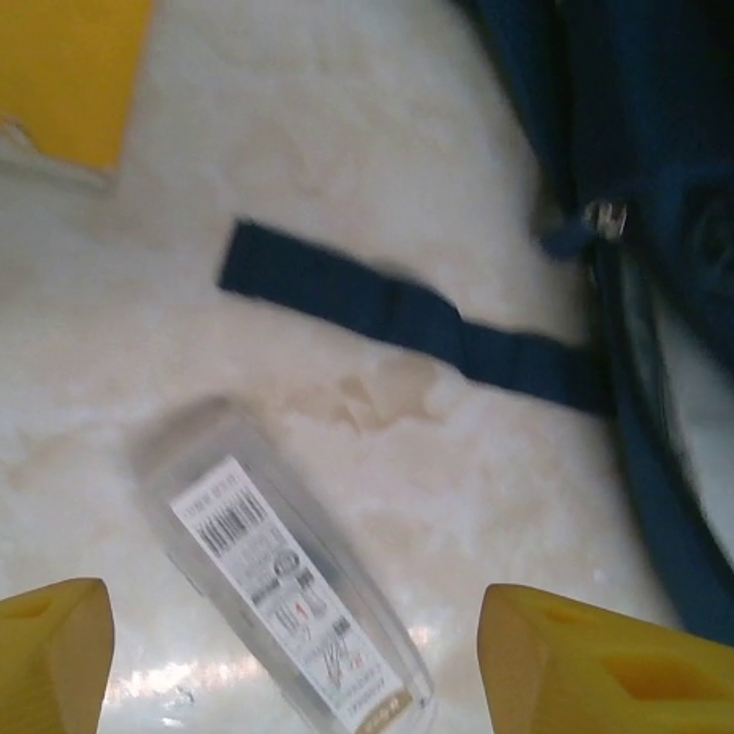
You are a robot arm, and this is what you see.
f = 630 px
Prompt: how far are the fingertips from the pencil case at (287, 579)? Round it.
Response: 0.11 m.

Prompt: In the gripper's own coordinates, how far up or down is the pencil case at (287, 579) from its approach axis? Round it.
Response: Down 0.07 m.

